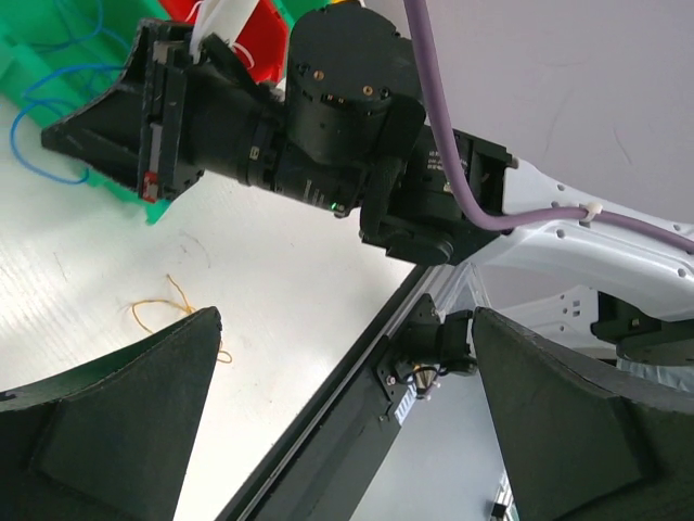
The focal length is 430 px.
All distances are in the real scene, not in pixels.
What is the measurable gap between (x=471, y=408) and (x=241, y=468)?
54.0cm

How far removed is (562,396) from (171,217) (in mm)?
392

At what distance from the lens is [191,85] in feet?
0.74

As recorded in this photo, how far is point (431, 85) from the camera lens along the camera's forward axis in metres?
0.17

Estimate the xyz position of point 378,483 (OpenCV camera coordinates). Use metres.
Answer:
(0.041, 0.308, 0.603)

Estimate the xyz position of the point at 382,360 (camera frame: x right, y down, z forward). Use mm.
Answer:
(47, 137, 626)

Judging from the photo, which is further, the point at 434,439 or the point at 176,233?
the point at 434,439

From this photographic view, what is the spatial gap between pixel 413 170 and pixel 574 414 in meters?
0.19

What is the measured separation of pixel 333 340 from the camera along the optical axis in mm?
563

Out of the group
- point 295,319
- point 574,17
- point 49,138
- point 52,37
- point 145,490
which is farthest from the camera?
point 574,17

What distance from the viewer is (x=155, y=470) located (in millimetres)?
100

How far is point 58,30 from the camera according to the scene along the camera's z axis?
0.34 m

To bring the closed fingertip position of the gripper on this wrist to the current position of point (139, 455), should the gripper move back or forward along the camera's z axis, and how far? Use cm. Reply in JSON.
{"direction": "back", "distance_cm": 5.7}

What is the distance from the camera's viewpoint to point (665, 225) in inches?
11.27

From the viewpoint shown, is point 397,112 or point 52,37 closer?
point 397,112

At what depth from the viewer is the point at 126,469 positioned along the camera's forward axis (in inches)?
3.43

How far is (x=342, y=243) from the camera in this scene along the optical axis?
23.38 inches

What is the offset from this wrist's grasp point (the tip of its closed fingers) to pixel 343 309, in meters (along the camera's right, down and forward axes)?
(-0.008, 0.041, 0.434)

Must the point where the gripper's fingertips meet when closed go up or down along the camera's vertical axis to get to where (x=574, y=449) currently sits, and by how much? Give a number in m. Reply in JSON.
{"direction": "down", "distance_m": 0.018}

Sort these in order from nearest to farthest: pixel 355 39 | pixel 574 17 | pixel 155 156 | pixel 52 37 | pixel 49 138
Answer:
pixel 355 39 → pixel 155 156 → pixel 49 138 → pixel 52 37 → pixel 574 17

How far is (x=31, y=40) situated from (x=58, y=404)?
0.38m

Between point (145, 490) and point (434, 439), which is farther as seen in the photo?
point (434, 439)

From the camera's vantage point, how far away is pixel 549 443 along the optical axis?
9.2 centimetres

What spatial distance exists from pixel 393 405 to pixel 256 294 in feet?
0.97

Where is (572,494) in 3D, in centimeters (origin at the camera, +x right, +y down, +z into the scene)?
(4.4, 4.5, 8.3)

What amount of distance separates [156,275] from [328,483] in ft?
1.08

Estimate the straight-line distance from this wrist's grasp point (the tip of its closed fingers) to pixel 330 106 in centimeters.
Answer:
9.2
